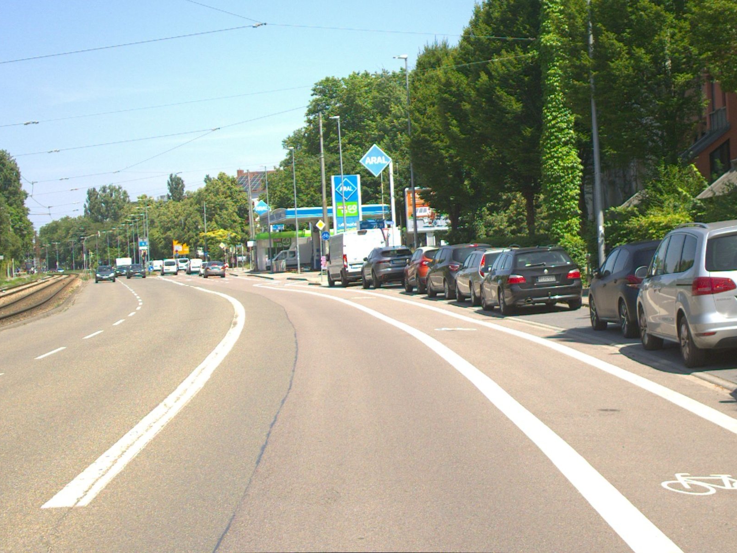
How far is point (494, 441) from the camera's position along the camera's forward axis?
1249cm

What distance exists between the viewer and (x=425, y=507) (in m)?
9.48

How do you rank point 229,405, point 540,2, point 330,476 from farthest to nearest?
point 540,2 > point 229,405 > point 330,476

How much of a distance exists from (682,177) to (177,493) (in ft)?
101

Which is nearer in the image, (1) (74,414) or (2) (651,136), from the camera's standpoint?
(1) (74,414)

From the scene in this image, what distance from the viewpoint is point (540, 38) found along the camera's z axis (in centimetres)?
4978

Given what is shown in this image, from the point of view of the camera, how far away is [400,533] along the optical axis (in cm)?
863

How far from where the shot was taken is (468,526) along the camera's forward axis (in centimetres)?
892

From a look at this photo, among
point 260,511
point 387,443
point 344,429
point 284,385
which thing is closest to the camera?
point 260,511

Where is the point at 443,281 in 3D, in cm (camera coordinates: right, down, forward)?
(235, 15, 4951)

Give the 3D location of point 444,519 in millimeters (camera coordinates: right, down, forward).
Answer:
(445, 1403, 9192)

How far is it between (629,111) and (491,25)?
731 inches

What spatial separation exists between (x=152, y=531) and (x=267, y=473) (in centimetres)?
206

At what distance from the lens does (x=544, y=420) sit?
14206mm

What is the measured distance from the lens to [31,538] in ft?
28.7

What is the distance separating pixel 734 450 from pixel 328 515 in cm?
428

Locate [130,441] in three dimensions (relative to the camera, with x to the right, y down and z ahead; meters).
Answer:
(-1.95, 1.34, 12.94)

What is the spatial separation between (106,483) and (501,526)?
3051 millimetres

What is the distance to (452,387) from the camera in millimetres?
17222

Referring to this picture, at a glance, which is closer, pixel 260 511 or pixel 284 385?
pixel 260 511

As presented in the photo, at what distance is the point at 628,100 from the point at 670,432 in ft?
87.3

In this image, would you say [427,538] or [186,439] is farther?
[186,439]

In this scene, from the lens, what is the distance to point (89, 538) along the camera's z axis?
343 inches
